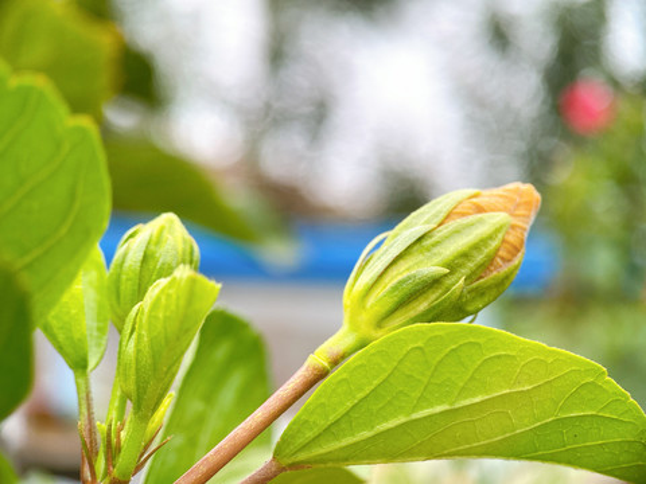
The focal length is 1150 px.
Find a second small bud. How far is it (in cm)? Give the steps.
Pixel: (147, 261)
Endpoints: (111, 313), (181, 222)
Span in the image = √((181 - 111)² + (313 - 222)²) = 115 px
Physical span ≈ 1.9 cm
Depth = focal length · physical span / span in the image = 1150 · 1.9 / 115 = 19.0 cm
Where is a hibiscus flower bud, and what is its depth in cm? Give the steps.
Pixel: (440, 261)
Endpoints: (345, 321), (540, 198)
Span in the image = √((540 - 345)² + (321 - 198)²) = 231 px
Physical span ≈ 3.8 cm
Depth = focal length · physical span / span in the image = 1150 · 3.8 / 231 = 18.9 cm
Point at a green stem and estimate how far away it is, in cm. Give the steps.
Pixel: (113, 421)
Endpoints: (100, 477), (117, 374)
Span in the image = √((117 - 100)² + (477 - 374)²) = 104 px
Physical span ≈ 1.7 cm
Depth = focal length · physical span / span in the image = 1150 · 1.7 / 104 = 18.8 cm
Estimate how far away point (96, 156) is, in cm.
16.1
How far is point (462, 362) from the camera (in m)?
0.174
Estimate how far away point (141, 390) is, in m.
0.175
